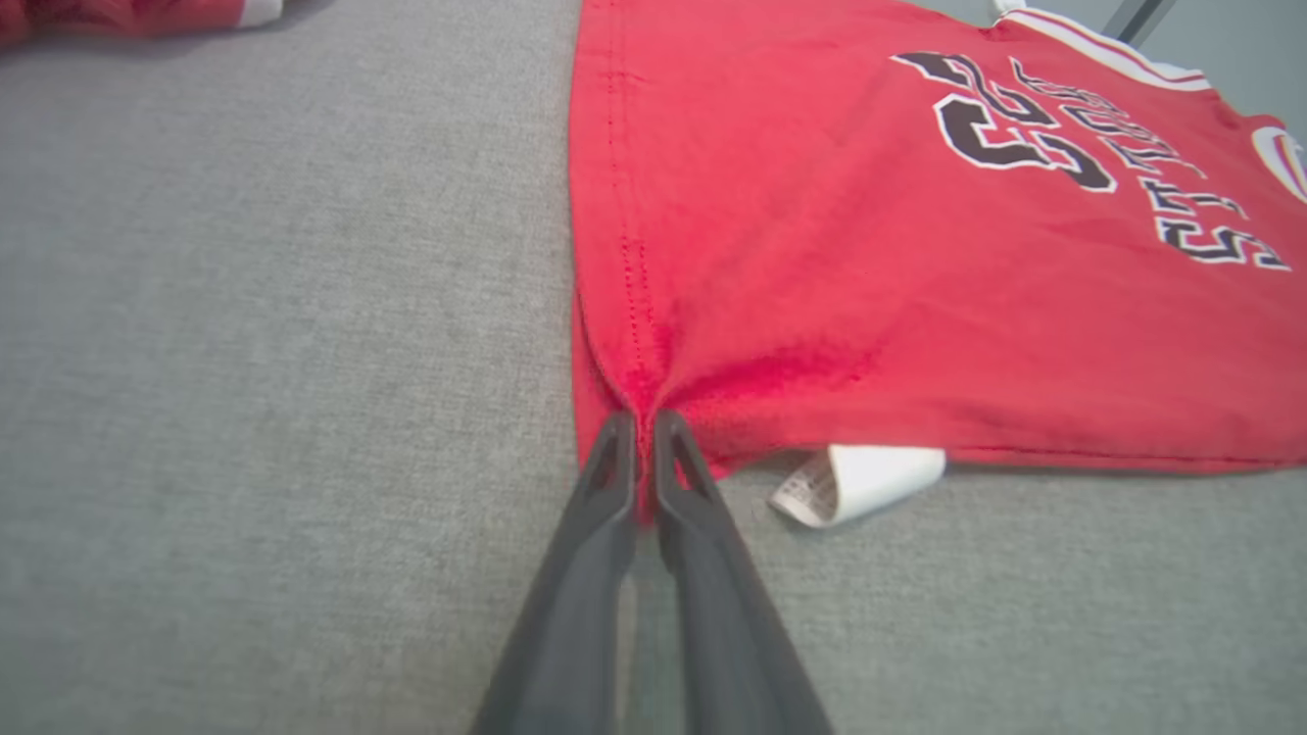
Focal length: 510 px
Compared to 28 millimeters, is the white care label wider? (Y/N) Answer: N
distance the white care label and the red cloth
I need it in millimeters. Roughly is fine. Answer: It comes to 47 millimeters.
